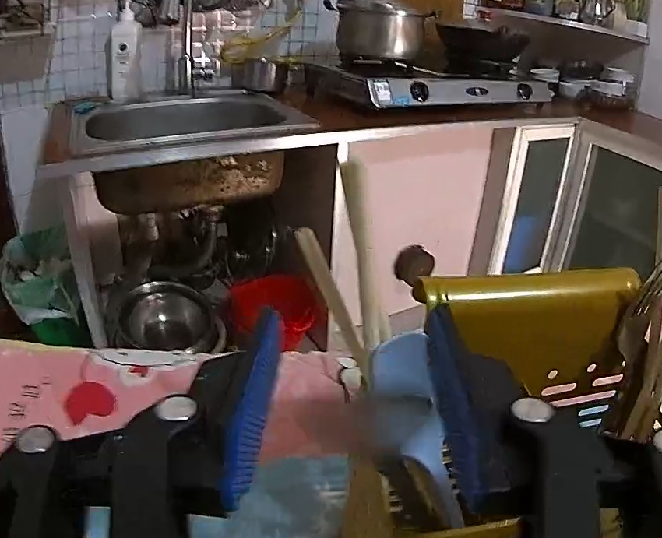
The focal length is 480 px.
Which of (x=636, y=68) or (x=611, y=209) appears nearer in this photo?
(x=611, y=209)

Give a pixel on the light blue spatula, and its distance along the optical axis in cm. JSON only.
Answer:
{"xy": [399, 376], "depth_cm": 16.7}

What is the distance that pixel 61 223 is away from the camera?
132.4cm

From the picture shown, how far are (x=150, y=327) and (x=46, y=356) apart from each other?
2.782ft

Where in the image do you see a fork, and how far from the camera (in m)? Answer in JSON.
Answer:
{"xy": [652, 298], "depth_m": 0.182}

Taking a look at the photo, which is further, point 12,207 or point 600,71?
point 600,71

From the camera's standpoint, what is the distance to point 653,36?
149.0 cm

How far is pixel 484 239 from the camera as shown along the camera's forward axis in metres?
1.48

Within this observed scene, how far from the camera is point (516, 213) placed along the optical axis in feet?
4.77

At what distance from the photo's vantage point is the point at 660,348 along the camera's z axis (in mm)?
185

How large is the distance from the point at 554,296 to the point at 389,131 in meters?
0.90

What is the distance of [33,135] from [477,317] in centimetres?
139.4

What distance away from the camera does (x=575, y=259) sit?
1577 millimetres

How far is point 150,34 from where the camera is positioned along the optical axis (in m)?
1.16

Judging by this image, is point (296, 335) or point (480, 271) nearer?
point (296, 335)

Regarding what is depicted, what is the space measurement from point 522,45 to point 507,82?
0.554 feet

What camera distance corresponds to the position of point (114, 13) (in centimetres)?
110.4

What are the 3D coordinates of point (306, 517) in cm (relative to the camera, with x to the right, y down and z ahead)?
(-1.5, 14.2, 24.8)

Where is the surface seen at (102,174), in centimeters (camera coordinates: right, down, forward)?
(-47.7, -18.2, 90.7)
